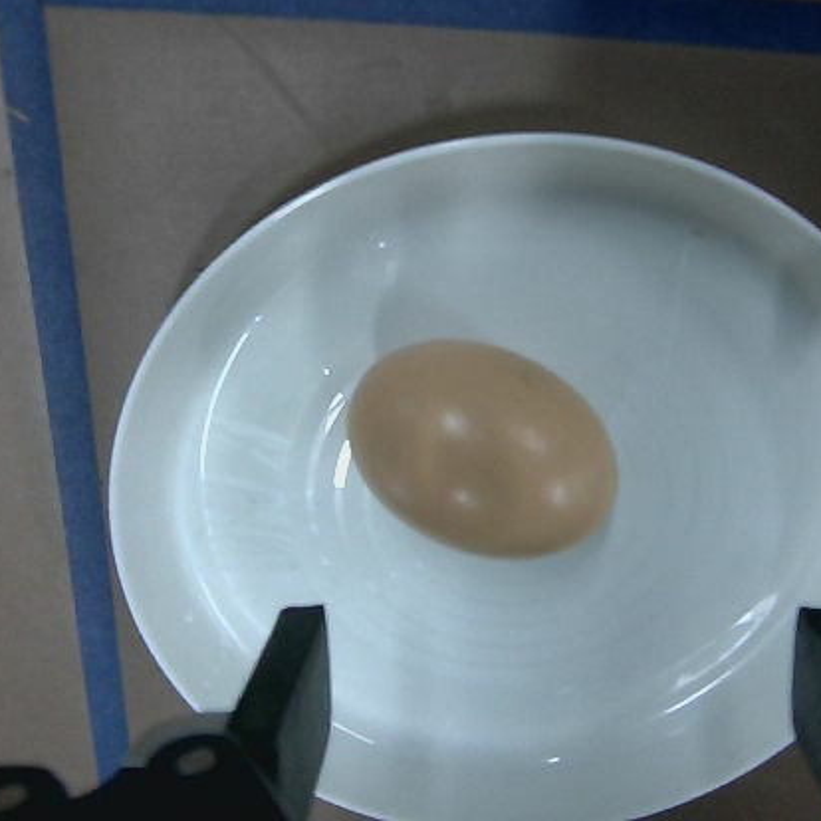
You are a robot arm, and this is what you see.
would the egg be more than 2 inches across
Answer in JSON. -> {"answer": true}
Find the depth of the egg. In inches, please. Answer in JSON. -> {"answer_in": 8.3}
